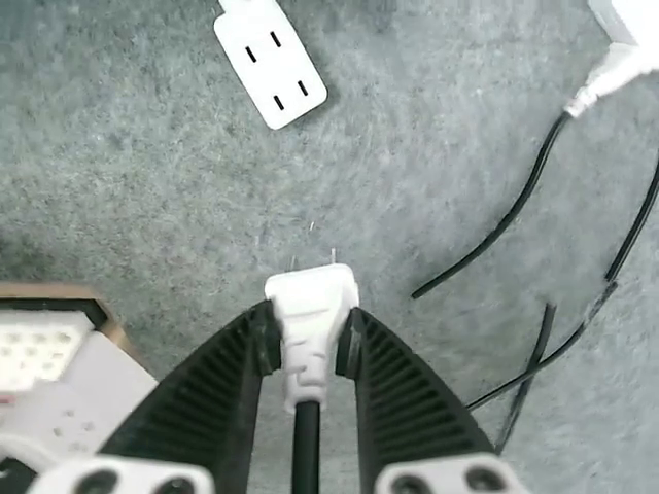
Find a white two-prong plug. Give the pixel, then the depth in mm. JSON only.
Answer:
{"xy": [309, 305], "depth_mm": 126}

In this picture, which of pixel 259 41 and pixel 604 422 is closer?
pixel 259 41

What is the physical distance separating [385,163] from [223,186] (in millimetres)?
81

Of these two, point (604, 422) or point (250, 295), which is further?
point (604, 422)

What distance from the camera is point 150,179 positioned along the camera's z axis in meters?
0.220

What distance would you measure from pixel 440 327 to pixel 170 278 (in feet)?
0.501

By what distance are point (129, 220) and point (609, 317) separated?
284 mm

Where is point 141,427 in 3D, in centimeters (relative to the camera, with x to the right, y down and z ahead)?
(-3.5, 3.2, 8.2)

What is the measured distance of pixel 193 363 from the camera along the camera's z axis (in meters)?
0.099

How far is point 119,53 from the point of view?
20.1 centimetres

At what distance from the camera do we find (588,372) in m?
0.303

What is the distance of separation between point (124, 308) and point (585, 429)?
1.000 feet

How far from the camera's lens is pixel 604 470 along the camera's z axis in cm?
33.7

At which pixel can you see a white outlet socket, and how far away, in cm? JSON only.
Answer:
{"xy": [271, 61], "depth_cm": 19.3}

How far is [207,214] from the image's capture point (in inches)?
9.01

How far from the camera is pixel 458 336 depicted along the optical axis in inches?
10.89

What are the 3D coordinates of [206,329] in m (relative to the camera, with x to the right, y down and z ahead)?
(-0.069, 0.043, 0.242)

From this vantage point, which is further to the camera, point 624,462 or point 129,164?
point 624,462

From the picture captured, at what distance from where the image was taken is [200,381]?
0.312 ft
